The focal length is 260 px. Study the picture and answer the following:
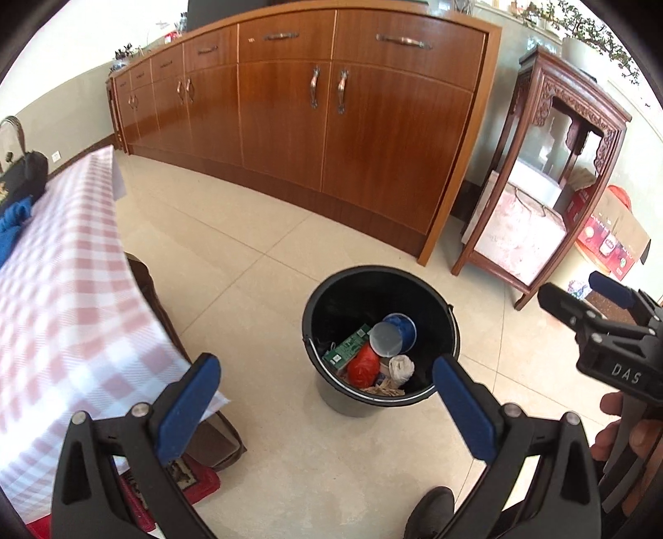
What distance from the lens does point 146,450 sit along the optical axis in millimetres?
41

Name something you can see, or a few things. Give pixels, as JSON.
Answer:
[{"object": "checked tabletop", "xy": [61, 291]}]

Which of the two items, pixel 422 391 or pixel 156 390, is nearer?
pixel 156 390

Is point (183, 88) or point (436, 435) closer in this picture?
point (436, 435)

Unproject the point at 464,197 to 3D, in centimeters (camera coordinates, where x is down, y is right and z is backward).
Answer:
(-32.2, 58.6, -98.2)

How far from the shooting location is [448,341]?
364 mm

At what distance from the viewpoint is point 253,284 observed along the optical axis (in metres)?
0.692

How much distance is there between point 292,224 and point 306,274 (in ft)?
0.804

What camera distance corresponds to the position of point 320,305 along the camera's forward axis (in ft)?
1.306

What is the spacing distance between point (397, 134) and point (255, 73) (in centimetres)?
52.5

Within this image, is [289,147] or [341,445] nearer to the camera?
[341,445]

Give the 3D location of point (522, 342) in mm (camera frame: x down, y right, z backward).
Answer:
(226, 627, -631)

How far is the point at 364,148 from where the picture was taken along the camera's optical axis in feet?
2.206

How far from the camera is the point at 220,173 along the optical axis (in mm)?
1066

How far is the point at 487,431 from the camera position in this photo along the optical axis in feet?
0.184

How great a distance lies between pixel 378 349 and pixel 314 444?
9.40 inches

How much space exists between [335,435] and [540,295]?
1.545 feet

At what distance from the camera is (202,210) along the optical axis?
92.4cm
